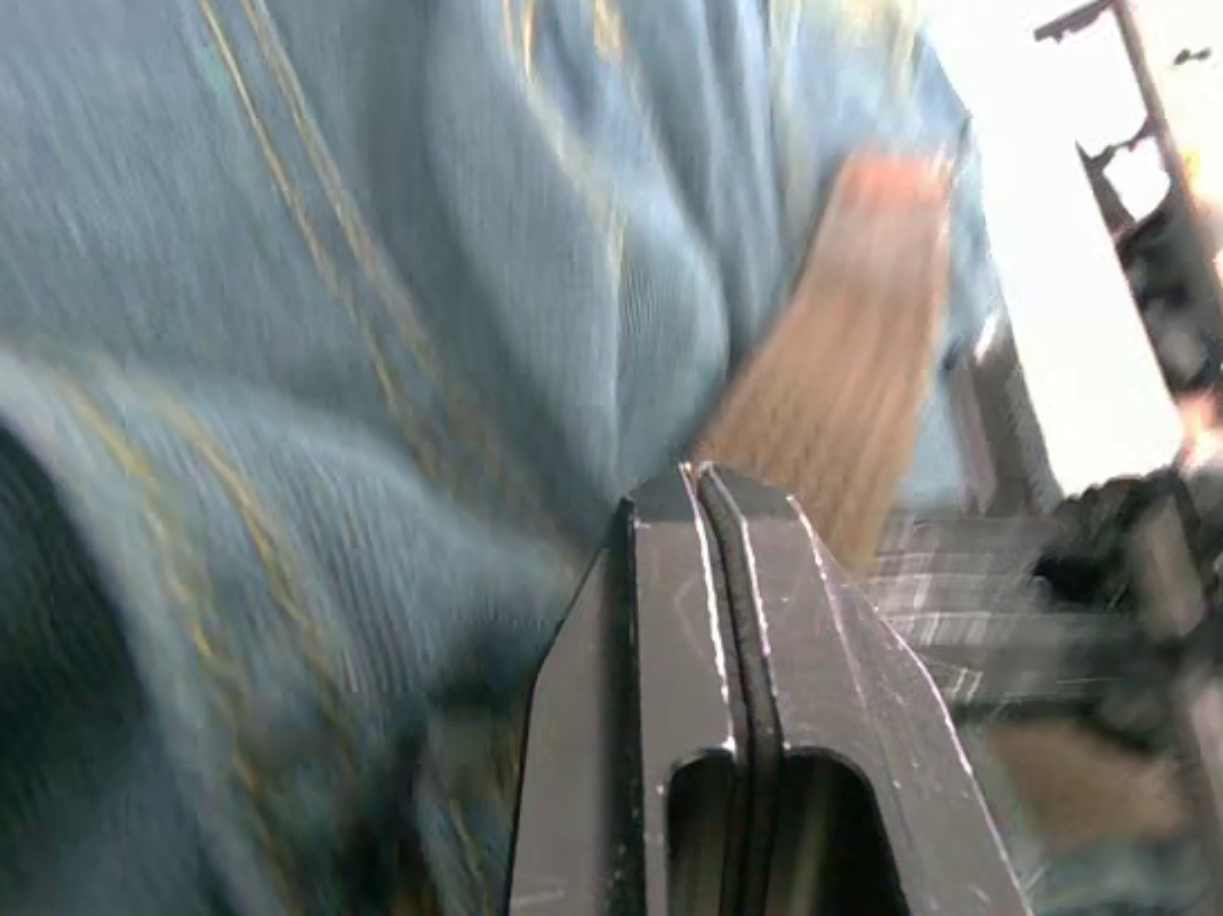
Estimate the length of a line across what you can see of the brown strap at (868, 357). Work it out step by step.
Real size ≈ 2.7 cm
Edge pixels: (777, 324), (928, 380)
Apparent size = √((928 - 777)² + (380 - 324)²) = 161 px
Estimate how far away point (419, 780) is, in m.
0.073
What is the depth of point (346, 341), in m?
0.095
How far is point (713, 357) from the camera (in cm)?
13.7
